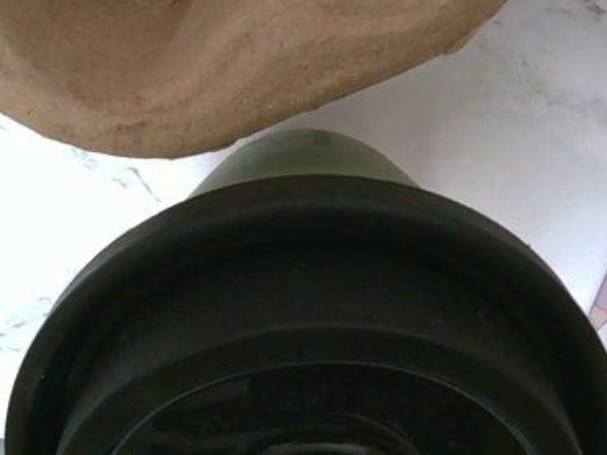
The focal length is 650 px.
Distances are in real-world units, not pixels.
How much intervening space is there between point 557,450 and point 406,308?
25mm

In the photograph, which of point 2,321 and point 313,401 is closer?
point 313,401

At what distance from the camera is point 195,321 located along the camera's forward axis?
0.236 ft

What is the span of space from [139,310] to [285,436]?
0.079ft

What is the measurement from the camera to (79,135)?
0.341 feet

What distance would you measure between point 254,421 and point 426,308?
0.92 inches

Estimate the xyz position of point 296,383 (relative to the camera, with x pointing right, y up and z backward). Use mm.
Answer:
(-1, -18, -72)

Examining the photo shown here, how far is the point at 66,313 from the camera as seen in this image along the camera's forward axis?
3.21 inches

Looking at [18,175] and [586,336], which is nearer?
[586,336]

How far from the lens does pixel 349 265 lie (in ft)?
0.249

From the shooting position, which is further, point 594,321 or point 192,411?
point 594,321

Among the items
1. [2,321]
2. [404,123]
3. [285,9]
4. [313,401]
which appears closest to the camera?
[313,401]

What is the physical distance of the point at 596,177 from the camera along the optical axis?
190 millimetres

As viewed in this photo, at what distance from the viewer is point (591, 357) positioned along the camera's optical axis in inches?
3.31

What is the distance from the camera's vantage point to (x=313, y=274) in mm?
74

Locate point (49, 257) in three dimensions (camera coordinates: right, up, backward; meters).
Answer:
(-0.077, -0.009, -0.197)

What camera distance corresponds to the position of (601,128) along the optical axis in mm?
185

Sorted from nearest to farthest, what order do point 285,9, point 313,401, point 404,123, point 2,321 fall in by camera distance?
point 313,401 < point 285,9 < point 404,123 < point 2,321

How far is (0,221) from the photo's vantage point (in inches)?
7.58

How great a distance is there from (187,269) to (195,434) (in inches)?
0.79

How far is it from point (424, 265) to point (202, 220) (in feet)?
0.091

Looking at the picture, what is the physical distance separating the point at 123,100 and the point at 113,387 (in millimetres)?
50

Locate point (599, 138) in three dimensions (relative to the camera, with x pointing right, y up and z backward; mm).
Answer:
(86, 26, -186)
